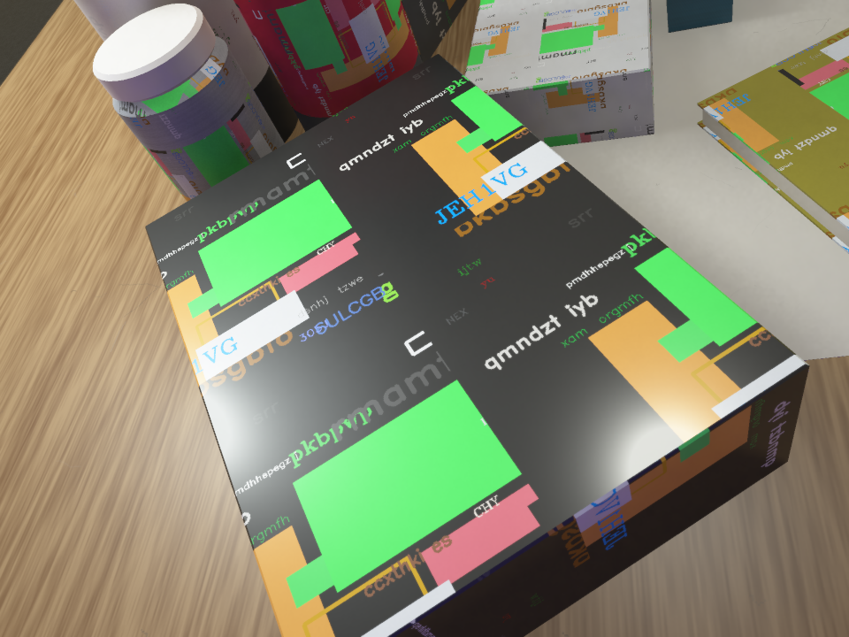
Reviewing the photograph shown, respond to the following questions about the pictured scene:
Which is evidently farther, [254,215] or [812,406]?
[254,215]

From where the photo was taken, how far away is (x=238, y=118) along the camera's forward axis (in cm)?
33.9

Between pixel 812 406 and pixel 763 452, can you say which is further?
pixel 812 406

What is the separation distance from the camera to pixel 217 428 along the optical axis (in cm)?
23.4

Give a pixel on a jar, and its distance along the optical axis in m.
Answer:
[185, 97], 0.317 m

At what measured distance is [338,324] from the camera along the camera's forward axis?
0.245m

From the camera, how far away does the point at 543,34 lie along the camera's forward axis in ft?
1.152

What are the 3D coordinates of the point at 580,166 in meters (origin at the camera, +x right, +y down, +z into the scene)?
(0.076, -0.074, 0.343)

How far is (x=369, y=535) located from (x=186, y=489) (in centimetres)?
13.7

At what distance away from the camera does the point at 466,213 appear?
0.258m

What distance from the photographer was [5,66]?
8.218 ft

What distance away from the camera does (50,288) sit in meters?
0.417

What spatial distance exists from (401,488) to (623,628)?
8.6 centimetres

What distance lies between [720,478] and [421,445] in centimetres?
9.1

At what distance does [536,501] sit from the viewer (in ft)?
0.611

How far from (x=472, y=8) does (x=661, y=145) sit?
0.191 metres

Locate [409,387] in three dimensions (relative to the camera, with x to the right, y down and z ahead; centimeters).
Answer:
(-0.5, 2.2, 22.0)

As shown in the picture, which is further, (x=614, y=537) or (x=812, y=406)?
(x=812, y=406)
